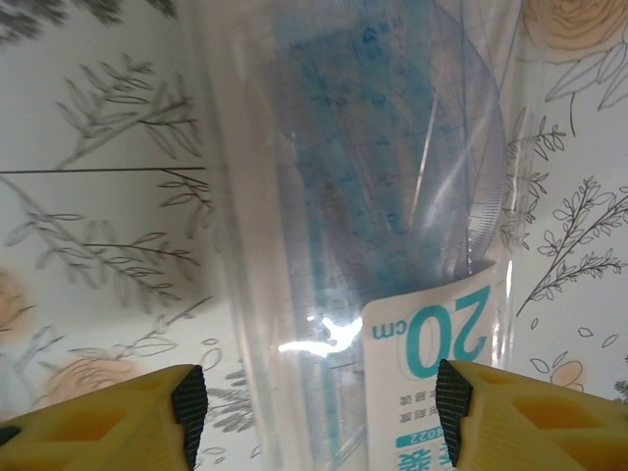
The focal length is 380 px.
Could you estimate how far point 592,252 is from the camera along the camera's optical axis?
12.3 cm

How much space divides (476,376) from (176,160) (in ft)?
0.278

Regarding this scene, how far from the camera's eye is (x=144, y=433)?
0.209 ft

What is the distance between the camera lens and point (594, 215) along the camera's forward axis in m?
0.119

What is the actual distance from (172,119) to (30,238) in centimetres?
4.7

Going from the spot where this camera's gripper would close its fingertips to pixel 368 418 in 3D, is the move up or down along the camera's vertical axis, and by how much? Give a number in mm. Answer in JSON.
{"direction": "down", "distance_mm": 22}

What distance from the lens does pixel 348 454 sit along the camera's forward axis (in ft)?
0.443

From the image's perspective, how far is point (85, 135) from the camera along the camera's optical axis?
0.294 feet

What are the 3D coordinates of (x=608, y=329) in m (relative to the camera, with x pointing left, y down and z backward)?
(-0.105, 0.034, -0.136)

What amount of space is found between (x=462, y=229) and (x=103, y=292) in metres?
0.103

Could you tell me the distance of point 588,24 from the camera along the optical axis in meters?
0.099

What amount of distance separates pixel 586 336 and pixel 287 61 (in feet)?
0.447

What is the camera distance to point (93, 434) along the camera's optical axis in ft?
0.234

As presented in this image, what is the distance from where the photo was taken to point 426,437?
0.127m

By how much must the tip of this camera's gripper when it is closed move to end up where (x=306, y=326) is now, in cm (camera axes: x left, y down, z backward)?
(0.4, -0.8, -2.2)

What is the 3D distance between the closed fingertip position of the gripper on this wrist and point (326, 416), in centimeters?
4.2

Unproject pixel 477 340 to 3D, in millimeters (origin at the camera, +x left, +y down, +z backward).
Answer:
(-52, 34, -122)

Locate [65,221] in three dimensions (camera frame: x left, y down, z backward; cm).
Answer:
(6.3, -0.3, -9.5)

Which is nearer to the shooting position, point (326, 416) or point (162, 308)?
point (162, 308)

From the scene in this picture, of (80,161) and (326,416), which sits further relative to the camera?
(326,416)

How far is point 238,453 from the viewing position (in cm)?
12.8

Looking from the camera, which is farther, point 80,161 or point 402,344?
point 402,344

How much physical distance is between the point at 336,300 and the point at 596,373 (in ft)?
0.353

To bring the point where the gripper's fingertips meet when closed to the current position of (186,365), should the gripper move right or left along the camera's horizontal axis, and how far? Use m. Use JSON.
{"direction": "left", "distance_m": 0.031}

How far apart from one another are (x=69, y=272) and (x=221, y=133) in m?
0.054
